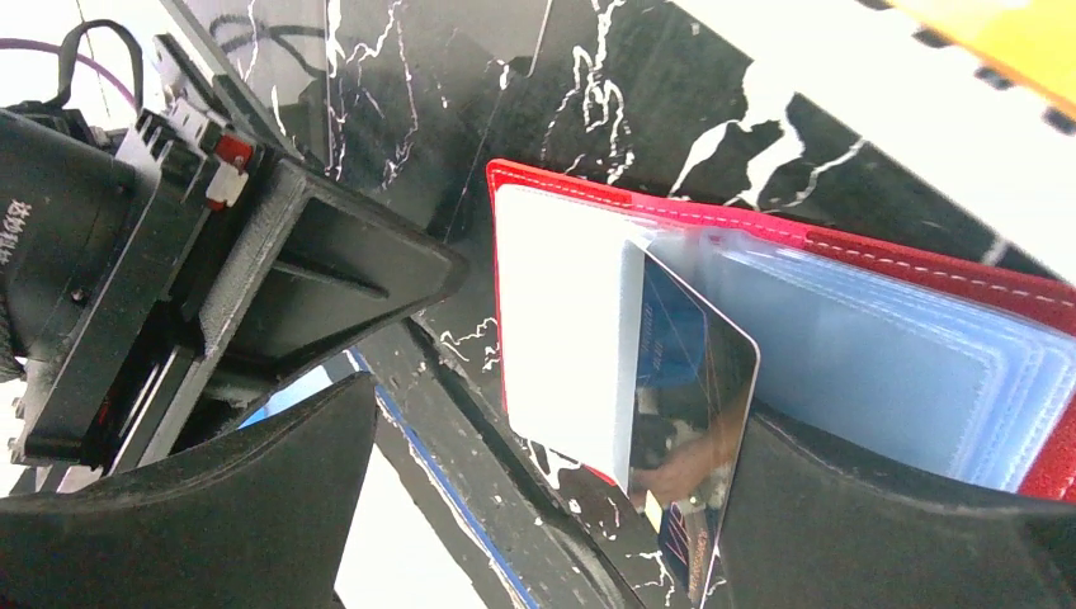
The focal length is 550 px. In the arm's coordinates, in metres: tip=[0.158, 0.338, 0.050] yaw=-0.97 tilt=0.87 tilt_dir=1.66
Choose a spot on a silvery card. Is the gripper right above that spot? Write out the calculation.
Silvery card: pixel (692, 419)
Spot straight below the gripper: (589, 347)
Offset right in the image ≈ 0.039 m
Offset up in the image ≈ 0.000 m
Image right, in the arm's axes = (cos(yaw), sin(yaw)) = (cos(-0.97), sin(-0.97)) = (0.565, -0.825)
Image up, in the arm's axes = (-sin(yaw), cos(yaw)) = (0.825, 0.565)
Move = offset right · image right + offset up · image up = 0.039 · (0.565, -0.825) + 0.000 · (0.825, 0.565) = (0.022, -0.032) m
New position = tip + move = (0.158, 0.338) + (0.022, -0.032) = (0.180, 0.306) m
Length of the move = √(0.022² + (-0.032)²) = 0.039 m
Lined up (within 0.02 m)? 0.039 ≥ 0.02, so no
